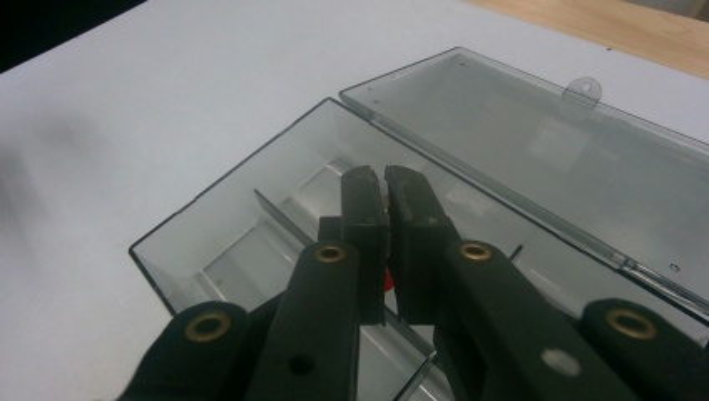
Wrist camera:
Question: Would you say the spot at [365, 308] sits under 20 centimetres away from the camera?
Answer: yes

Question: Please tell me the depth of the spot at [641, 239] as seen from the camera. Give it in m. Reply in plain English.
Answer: From where the picture was taken, the spot at [641, 239] is about 0.176 metres away.

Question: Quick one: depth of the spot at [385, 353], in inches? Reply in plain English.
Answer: The camera is separated from the spot at [385, 353] by 6.3 inches.

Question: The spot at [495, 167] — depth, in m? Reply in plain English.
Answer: The depth of the spot at [495, 167] is 0.210 metres.

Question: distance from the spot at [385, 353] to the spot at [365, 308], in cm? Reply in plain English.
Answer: The distance of the spot at [385, 353] from the spot at [365, 308] is about 8.9 centimetres.

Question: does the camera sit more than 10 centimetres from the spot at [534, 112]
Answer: yes

